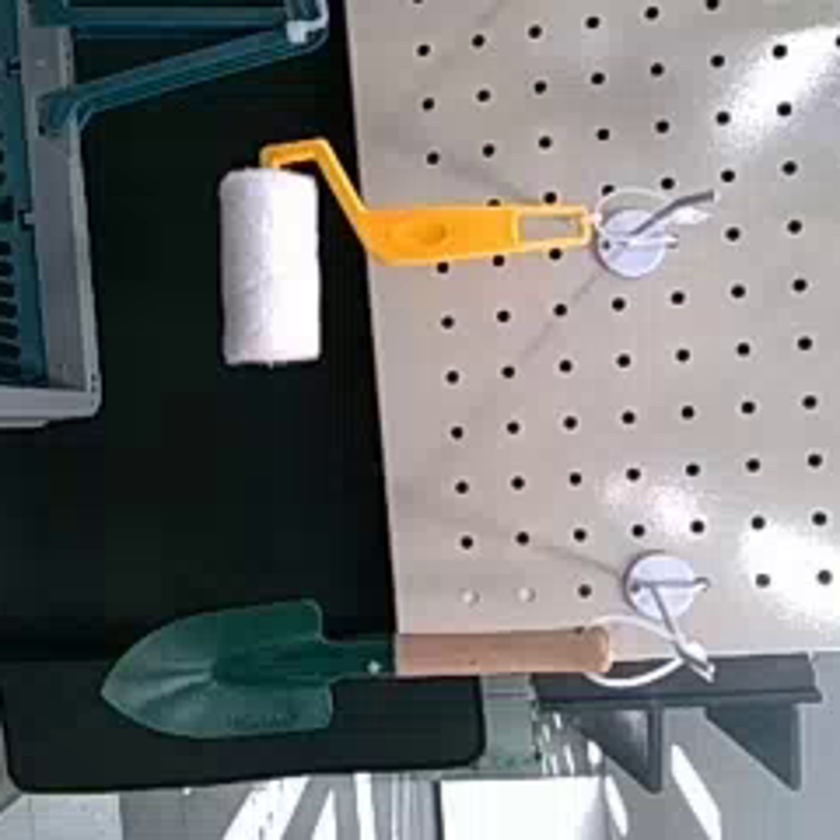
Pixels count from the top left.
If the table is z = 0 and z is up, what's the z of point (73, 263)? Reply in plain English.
Its height is 132 mm.
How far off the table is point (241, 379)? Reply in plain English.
Its height is 0 mm.
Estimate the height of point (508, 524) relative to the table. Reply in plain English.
Its height is 28 mm.
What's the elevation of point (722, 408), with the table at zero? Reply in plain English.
Its height is 28 mm.
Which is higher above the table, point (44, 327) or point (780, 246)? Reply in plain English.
It's point (44, 327).
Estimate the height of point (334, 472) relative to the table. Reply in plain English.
It's 0 mm up.
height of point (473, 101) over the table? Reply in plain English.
It's 22 mm up.
